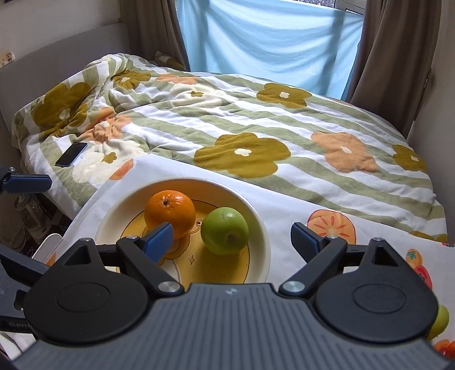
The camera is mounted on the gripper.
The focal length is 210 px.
Query: Before I do anything, I need to know how wide the green fruit @ (225, 231) is. Use centimeters. Leave out the unit.
Result: 4.9
Query: What distance is there between the green fruit @ (225, 231) and the bowl @ (187, 261)? Use centimeters. Leave out the unit.
Result: 6.3
